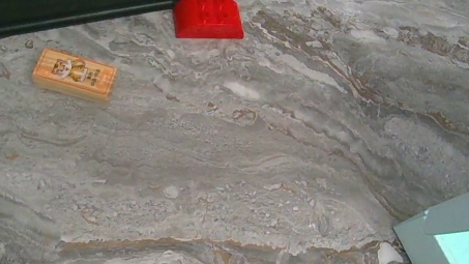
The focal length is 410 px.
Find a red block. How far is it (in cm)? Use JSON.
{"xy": [208, 18], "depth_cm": 36.0}
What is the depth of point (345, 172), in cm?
34.4
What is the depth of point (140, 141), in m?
0.323
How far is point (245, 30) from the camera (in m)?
0.385
